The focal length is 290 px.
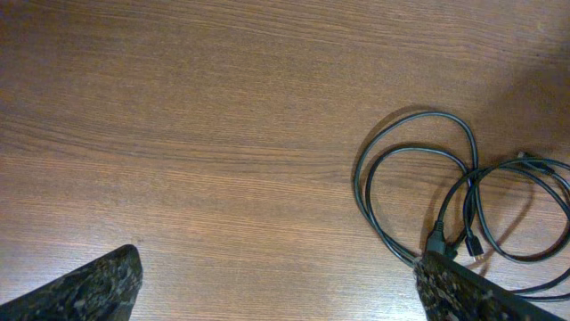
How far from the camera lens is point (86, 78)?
0.341m

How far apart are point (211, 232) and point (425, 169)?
0.270 meters

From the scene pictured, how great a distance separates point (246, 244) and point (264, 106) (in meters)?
0.166

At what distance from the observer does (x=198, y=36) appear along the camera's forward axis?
35.1 cm

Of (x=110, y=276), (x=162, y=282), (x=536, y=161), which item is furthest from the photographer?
(x=536, y=161)

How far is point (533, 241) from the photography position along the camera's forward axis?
35.8 centimetres

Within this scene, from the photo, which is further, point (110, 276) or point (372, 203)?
point (372, 203)

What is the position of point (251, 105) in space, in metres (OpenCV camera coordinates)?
(-0.041, -0.067, 0.349)

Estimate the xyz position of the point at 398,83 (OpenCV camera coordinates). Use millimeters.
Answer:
(141, -97, 360)

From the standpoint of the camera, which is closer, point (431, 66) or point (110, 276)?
point (110, 276)

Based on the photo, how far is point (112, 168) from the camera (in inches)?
13.27

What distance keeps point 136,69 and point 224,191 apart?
0.591 ft

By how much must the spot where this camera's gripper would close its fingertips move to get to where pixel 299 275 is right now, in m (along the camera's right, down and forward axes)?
(0.017, 0.102, 0.246)

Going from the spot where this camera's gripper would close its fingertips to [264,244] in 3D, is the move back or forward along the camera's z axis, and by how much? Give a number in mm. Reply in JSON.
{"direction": "forward", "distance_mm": 246}

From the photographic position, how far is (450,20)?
1.208 feet

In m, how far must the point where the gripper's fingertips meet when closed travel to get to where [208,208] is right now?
0.262

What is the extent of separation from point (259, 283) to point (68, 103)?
0.309 m

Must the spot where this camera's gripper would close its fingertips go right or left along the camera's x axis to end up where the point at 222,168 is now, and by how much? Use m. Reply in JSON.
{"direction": "left", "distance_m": 0.074}

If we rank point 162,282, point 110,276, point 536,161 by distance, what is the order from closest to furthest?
1. point 110,276
2. point 162,282
3. point 536,161

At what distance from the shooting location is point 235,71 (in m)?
0.351

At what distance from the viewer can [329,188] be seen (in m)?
0.349

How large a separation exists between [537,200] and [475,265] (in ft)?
0.379

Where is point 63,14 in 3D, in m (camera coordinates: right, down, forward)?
(-0.267, -0.176, 0.344)

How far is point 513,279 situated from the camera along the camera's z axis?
354 millimetres

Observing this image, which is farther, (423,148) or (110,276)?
(423,148)

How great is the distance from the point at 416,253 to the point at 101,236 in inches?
14.72

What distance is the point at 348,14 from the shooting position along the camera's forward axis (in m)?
0.362
